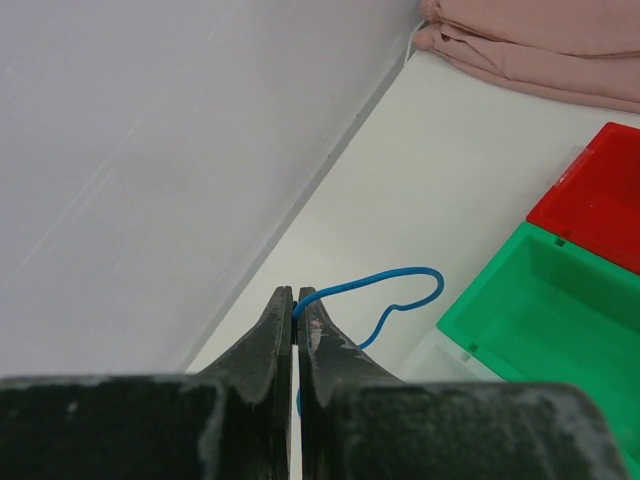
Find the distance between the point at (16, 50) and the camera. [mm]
328 mm
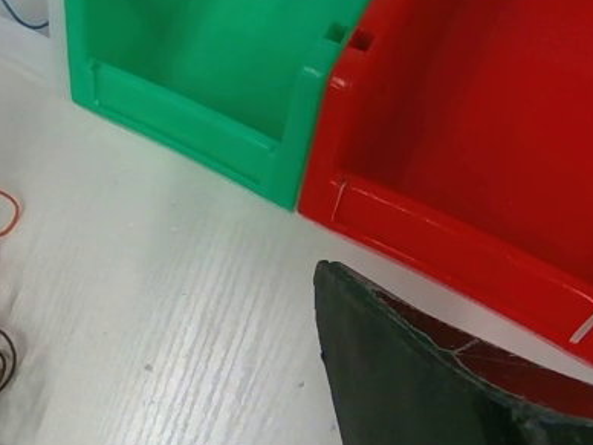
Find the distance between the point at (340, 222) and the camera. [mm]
260 mm
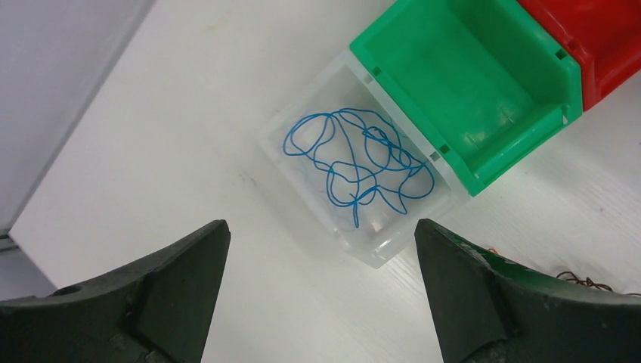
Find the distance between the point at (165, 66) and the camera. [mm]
419 mm
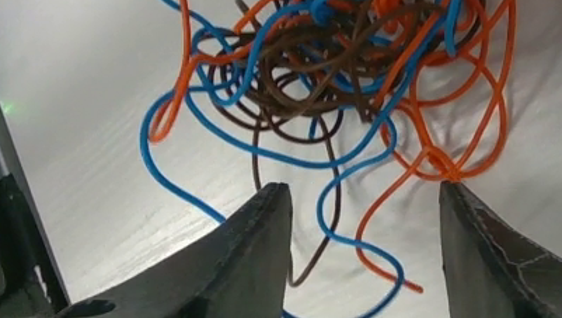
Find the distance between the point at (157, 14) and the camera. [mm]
247 mm
